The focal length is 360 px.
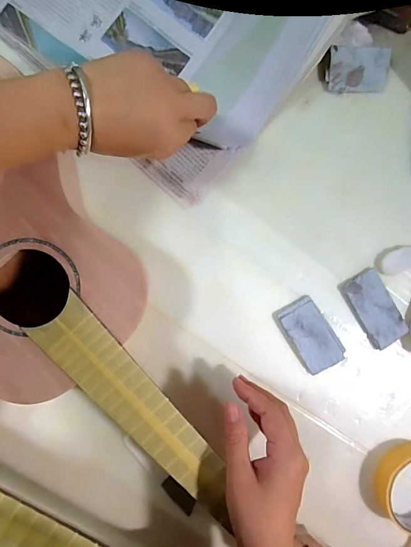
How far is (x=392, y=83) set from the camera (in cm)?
38.9

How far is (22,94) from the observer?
221 mm

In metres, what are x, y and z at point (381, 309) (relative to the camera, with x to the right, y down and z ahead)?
(0.184, 0.038, 0.382)

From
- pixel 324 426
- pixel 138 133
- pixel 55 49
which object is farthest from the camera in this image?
pixel 324 426

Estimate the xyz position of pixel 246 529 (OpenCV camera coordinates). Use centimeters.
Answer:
(3.1, 19.0, 27.1)

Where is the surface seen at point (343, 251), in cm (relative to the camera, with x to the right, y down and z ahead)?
(14.4, -2.3, 38.2)

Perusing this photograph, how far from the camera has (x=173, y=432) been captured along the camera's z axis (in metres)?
0.30

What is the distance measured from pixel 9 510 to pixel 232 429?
0.605 feet

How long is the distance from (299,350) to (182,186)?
20.3 cm

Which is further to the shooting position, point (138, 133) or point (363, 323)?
point (363, 323)

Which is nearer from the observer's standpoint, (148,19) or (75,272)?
(75,272)

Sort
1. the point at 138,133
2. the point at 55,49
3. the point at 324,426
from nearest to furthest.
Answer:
the point at 138,133, the point at 55,49, the point at 324,426

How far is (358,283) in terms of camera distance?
1.252ft

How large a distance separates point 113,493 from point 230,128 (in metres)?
0.38

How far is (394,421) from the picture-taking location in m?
0.39

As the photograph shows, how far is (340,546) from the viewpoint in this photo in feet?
1.25

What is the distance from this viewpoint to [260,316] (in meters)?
0.37

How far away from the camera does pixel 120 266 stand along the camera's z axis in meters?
0.29

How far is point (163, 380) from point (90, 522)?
15.9cm

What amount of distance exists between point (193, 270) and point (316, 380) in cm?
17.2

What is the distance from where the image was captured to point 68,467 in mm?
349

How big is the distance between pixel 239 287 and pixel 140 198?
0.13m

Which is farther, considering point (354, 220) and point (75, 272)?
point (354, 220)
